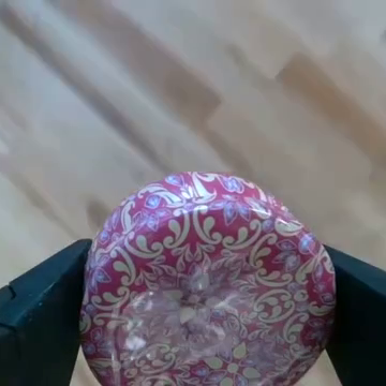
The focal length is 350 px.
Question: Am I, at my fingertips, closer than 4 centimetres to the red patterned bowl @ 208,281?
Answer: Yes.

